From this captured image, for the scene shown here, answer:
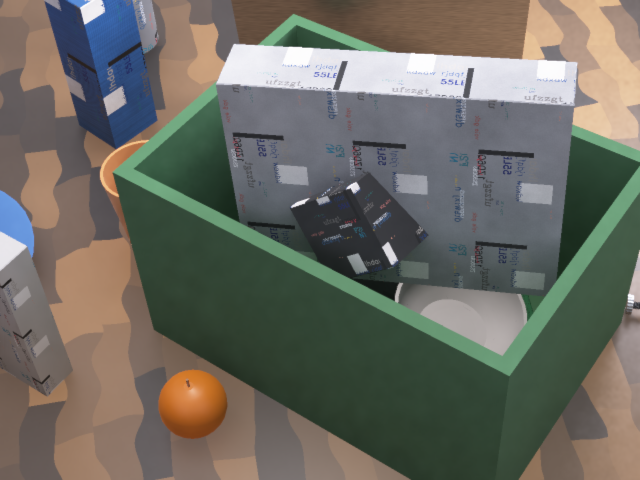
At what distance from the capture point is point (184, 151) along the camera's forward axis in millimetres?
987

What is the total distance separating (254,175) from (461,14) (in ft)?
1.316

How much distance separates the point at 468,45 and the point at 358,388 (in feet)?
1.534

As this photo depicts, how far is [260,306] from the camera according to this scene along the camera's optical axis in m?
0.929

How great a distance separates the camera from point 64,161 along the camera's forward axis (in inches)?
49.83

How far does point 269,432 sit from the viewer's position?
3.310 feet

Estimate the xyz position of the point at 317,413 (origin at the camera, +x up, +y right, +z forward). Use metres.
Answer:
(-0.157, -0.002, 0.996)

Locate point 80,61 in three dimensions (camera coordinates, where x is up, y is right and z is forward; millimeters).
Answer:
(195, -262, 1200)

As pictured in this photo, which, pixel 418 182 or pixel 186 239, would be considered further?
pixel 186 239

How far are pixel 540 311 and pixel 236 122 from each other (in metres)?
0.271

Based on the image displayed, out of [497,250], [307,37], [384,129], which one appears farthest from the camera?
[307,37]

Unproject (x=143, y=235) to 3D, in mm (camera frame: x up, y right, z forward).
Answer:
(4, -156, 974)

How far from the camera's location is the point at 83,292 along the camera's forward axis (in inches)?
44.57

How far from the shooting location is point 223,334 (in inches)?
39.63

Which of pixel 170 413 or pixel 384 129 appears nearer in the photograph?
pixel 384 129

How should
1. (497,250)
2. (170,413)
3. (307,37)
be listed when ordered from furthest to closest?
(307,37) → (170,413) → (497,250)

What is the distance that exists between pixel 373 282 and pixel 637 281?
10.79 inches

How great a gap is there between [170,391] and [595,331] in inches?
15.05

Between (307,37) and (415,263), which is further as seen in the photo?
(307,37)

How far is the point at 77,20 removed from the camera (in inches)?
45.16

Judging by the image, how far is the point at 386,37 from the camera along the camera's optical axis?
1.215 meters

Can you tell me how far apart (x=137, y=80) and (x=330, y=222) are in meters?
0.464

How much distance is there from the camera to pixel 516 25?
46.36 inches
